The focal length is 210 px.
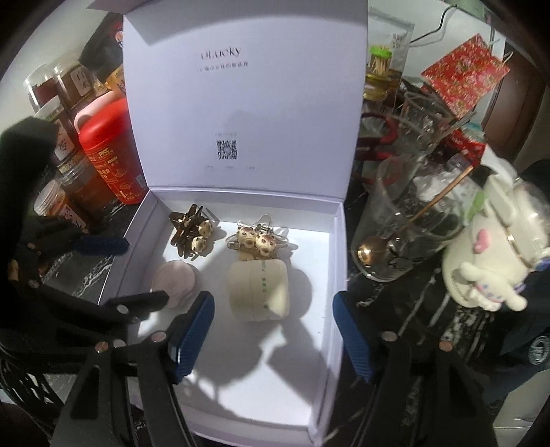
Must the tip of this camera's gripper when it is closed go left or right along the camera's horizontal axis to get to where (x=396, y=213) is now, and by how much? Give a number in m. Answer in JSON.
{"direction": "right", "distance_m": 0.083}

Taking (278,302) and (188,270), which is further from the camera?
(188,270)

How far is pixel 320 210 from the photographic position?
0.205 m

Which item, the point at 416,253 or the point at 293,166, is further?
the point at 293,166

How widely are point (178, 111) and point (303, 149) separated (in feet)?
0.386

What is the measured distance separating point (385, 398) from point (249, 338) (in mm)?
159

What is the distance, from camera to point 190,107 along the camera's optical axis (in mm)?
148

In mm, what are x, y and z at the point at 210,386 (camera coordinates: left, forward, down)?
(60, 159, 143)

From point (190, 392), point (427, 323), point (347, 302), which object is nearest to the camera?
point (347, 302)

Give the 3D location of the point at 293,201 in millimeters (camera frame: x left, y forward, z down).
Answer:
(-20, 202, -35)

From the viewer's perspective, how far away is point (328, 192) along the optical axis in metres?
0.187

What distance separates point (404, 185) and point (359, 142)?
0.064m

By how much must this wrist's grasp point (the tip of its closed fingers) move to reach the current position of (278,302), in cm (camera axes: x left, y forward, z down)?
(-0.3, 2.6, 1.3)

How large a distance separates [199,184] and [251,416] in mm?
236

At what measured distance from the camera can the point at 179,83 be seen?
13.2 cm

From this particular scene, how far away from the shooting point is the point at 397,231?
13.4cm

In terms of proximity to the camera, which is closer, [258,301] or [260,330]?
[258,301]

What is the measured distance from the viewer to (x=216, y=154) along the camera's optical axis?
17.9 cm

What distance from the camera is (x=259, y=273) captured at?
16.1 cm

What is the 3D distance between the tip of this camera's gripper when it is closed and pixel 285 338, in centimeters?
8.0

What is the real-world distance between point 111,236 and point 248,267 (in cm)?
25.0

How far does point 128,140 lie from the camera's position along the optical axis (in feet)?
0.672

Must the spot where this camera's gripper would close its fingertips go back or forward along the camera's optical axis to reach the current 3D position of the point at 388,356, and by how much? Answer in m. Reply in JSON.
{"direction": "back", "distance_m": 0.069}

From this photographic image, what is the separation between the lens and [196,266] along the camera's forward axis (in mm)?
224

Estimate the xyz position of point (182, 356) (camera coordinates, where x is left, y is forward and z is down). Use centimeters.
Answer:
(3.5, 6.6, 4.5)

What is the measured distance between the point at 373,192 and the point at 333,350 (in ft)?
0.418

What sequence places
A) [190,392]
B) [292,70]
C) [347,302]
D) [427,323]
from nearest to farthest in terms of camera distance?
[347,302] → [292,70] → [190,392] → [427,323]
